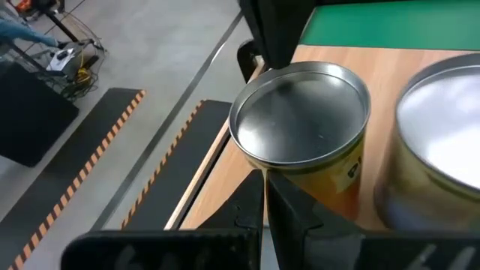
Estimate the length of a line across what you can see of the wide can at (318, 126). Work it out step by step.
Real size: about 6.6 cm
Edges: (247, 85), (362, 152)
Apparent size = sqrt((362 - 247)^2 + (152 - 85)^2) = 133 px
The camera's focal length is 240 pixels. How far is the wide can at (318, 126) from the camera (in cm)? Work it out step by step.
Depth = focal length * real size / apparent size = 240 * 6.6 / 133 = 11.9 cm
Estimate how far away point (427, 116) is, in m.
0.089
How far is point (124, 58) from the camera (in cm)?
243.2
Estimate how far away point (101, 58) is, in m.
2.636
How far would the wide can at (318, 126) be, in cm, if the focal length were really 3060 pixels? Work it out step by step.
Depth = focal length * real size / apparent size = 3060 * 6.6 / 133 = 151.8 cm
